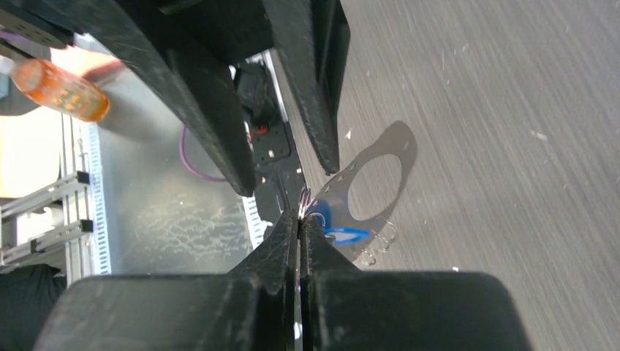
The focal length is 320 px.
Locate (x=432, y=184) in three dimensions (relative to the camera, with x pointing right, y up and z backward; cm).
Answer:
(20.5, -0.9, -51.2)

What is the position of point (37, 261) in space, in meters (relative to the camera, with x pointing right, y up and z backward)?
(-0.654, -0.200, -0.761)

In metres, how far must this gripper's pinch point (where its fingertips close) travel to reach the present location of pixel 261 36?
0.10

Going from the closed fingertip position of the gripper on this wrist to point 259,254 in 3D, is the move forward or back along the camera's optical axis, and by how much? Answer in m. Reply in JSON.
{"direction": "back", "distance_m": 0.057}

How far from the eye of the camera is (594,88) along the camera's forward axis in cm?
46.8

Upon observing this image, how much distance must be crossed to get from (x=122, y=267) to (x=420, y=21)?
765 millimetres

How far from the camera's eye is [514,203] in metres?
0.47

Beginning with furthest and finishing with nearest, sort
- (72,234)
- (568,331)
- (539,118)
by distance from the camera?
(72,234), (539,118), (568,331)

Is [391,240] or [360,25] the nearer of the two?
[391,240]

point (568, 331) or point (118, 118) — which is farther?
point (118, 118)

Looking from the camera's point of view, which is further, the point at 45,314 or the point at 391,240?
the point at 45,314

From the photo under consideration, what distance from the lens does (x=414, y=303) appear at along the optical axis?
0.107ft

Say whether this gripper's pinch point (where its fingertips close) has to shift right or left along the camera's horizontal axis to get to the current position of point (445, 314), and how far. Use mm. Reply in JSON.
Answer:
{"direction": "right", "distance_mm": 17}

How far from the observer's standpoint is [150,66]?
12.6cm

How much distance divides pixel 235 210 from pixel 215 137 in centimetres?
48.0

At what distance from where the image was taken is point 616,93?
1.505 feet

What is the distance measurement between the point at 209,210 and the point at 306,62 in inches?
21.60

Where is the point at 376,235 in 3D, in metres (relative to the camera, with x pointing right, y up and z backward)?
(0.117, -0.092, -0.523)

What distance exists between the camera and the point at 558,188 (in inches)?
18.09

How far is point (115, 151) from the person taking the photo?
72.8 centimetres

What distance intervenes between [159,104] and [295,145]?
350 millimetres

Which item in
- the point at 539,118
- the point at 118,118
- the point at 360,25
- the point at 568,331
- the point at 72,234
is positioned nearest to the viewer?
the point at 568,331

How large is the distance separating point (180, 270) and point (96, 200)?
287 millimetres

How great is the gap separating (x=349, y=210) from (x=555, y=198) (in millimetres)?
305

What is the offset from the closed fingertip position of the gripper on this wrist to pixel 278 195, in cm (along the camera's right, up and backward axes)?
(-4.7, -1.2, -43.7)

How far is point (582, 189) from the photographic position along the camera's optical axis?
1.477 ft

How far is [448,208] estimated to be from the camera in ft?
1.64
